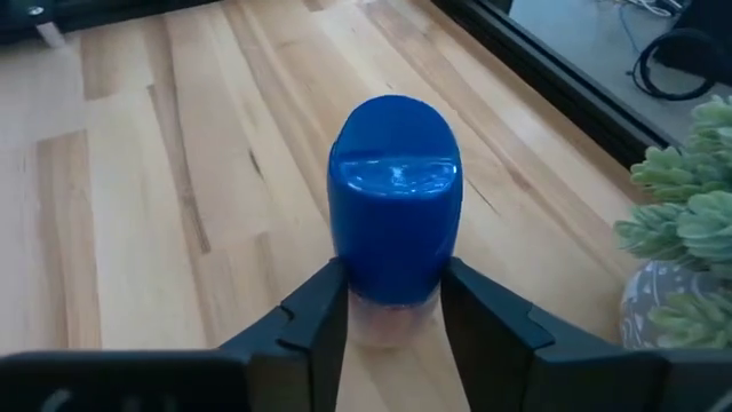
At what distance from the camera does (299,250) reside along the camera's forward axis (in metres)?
0.190

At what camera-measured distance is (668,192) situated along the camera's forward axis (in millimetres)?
122

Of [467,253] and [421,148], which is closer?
[421,148]

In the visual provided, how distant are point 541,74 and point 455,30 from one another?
9.0 centimetres

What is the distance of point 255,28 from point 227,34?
2.5 centimetres

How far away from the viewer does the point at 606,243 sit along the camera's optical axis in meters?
0.195

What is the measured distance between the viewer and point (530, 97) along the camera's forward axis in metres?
0.264

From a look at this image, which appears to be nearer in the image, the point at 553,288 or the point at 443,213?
the point at 443,213

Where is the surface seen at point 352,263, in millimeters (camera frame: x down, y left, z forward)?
(16, 3, 105)

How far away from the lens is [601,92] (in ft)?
0.780

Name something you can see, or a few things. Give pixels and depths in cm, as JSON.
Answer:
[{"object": "blue bottle", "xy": [395, 206], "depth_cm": 9.1}]

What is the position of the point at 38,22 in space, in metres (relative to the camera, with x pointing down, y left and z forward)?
(-0.141, 0.245, 0.277)

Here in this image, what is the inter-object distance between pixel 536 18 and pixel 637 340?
7.392 feet

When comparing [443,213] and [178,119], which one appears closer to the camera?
[443,213]

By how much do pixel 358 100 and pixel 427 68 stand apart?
65 millimetres

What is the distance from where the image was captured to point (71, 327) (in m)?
0.165

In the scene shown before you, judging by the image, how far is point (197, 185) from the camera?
0.213m

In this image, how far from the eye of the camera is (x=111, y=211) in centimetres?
20.2
